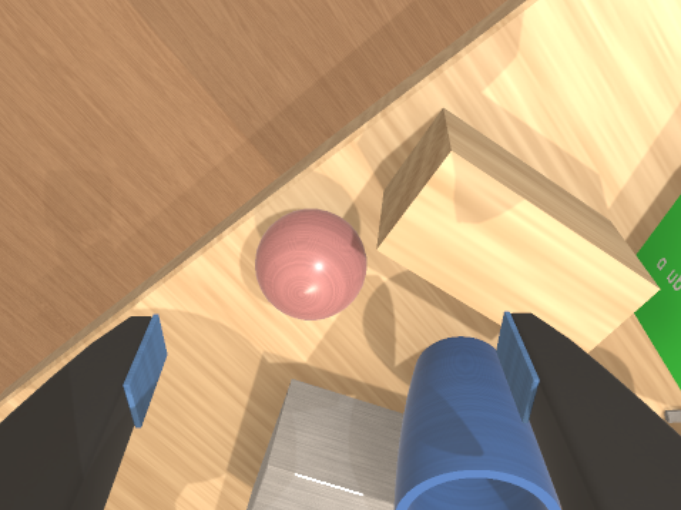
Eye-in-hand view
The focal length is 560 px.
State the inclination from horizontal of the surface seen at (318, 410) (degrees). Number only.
90
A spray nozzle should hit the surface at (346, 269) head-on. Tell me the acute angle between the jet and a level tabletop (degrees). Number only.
38
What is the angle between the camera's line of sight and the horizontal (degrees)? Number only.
61
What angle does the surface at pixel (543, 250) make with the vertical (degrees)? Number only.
90
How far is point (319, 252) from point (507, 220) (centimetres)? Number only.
6.4
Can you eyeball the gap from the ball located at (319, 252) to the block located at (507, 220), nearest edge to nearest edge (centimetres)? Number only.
1.3
